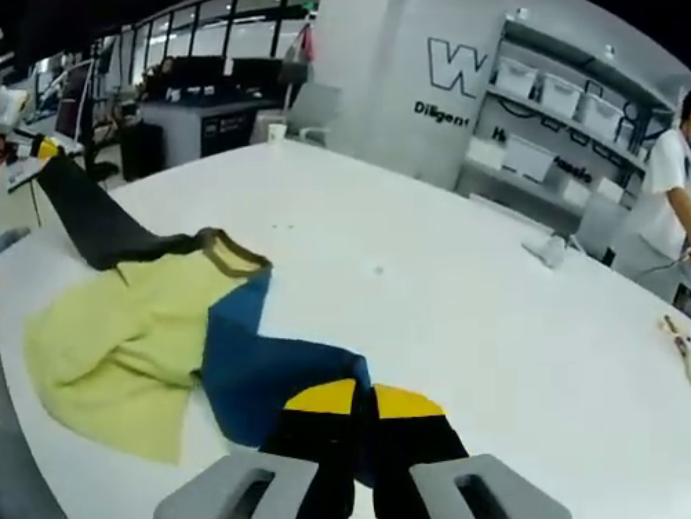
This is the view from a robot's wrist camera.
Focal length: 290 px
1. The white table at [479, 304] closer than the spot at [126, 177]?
Yep.
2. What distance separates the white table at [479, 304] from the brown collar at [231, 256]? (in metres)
0.442 metres.
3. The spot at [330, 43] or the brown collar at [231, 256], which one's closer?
The brown collar at [231, 256].
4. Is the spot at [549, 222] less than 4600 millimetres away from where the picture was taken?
Yep.
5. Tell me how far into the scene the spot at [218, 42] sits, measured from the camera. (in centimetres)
334.0 centimetres.
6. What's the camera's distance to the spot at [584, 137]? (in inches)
67.2 inches.
